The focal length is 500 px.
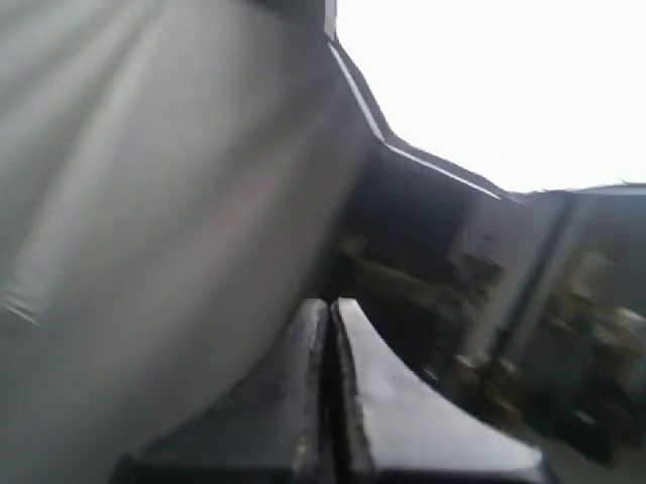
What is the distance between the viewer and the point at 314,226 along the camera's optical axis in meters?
1.18

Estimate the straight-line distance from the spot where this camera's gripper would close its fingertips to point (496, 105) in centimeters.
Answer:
69.8

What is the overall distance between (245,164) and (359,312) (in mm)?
935

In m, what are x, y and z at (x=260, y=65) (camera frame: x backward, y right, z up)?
(-0.968, -0.119, 0.304)

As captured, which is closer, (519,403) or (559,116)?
(559,116)

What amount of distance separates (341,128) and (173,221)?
440 mm

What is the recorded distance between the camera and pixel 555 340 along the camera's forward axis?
3.58 meters

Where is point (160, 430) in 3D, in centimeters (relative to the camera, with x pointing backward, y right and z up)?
(-102.1, -32.8, -42.5)

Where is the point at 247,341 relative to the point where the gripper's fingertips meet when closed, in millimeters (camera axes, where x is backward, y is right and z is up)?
(-1001, -169, -236)

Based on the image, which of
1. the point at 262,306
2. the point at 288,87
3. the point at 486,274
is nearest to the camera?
the point at 288,87

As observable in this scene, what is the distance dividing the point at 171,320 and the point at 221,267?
14.2 cm

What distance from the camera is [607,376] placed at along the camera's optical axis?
3443mm

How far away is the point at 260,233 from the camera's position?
107.8 cm

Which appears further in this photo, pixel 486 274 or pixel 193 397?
pixel 486 274

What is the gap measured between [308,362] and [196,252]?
954 mm

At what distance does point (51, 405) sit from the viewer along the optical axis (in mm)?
904

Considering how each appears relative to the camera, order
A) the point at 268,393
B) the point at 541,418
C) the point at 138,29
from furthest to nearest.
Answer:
1. the point at 541,418
2. the point at 138,29
3. the point at 268,393

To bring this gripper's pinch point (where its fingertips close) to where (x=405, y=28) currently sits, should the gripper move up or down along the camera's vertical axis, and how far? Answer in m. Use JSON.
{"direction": "up", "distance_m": 0.294}

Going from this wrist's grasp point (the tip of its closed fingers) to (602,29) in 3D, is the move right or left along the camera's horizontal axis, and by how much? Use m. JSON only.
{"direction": "right", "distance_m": 0.283}

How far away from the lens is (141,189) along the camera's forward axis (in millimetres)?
922

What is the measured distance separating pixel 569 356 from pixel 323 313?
395.7 centimetres

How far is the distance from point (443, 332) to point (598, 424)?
1340 millimetres

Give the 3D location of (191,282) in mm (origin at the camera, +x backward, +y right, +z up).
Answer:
(-1006, -265, -124)

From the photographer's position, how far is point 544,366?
3.62 m

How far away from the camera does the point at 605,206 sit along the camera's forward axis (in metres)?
3.34

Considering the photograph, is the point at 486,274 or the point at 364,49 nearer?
the point at 364,49

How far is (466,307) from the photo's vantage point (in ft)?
10.71
